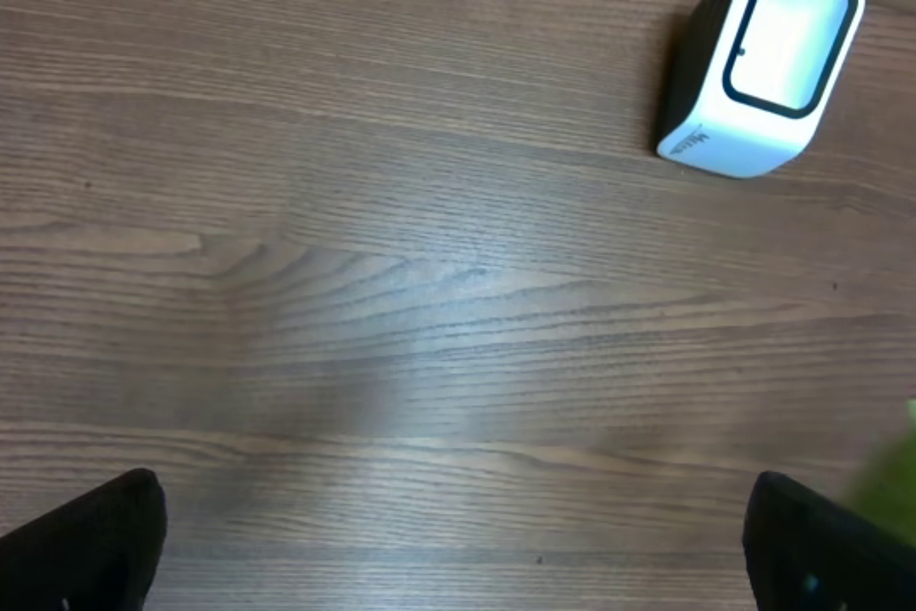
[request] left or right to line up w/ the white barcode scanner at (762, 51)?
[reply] That's right.
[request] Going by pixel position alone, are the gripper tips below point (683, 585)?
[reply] No.
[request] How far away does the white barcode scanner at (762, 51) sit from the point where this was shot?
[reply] About 34.3 cm from the camera.
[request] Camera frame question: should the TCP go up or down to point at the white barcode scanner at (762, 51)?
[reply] Shift up, then it points at the white barcode scanner at (762, 51).
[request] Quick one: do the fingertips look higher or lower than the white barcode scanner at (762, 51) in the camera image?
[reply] In the camera image, the fingertips appear lower than the white barcode scanner at (762, 51).
